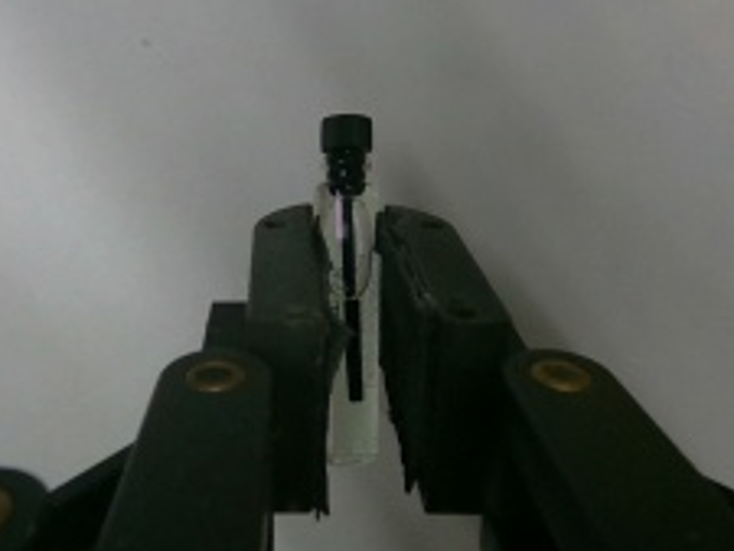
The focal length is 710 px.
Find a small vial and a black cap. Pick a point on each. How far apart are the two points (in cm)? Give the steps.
Small vial: at (344, 197), depth ≈ 8.9 cm
Black cap: at (344, 128), depth ≈ 8.8 cm
Offset across the image ≈ 0.8 cm
Depth offset = 8.9 - 8.8 = 0.1 cm
Straight-line distance = √(offset across the image² + depth offset²) = √(0.8² + 0.1²) = 0.8 cm
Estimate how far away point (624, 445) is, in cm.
6.1
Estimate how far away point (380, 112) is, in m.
0.144
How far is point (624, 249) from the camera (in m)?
0.141
